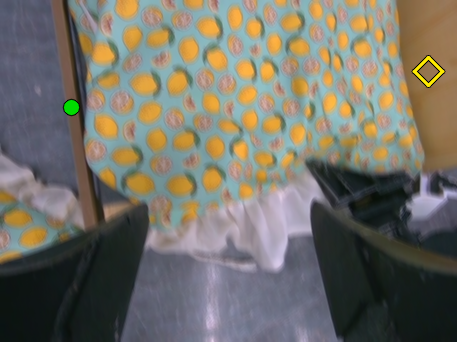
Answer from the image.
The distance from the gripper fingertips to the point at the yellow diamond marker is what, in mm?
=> 426
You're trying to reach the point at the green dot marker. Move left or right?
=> left
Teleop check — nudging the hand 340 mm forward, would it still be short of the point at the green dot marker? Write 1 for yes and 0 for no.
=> 0
